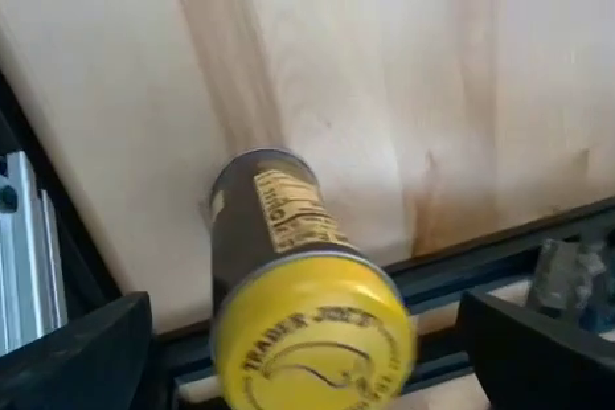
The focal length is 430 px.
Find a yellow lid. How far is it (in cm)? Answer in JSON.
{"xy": [306, 336], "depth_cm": 9.4}
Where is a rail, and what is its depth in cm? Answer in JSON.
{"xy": [24, 251], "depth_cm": 15.9}
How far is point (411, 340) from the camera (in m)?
0.102
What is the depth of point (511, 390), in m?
0.094
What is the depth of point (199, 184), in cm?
18.6
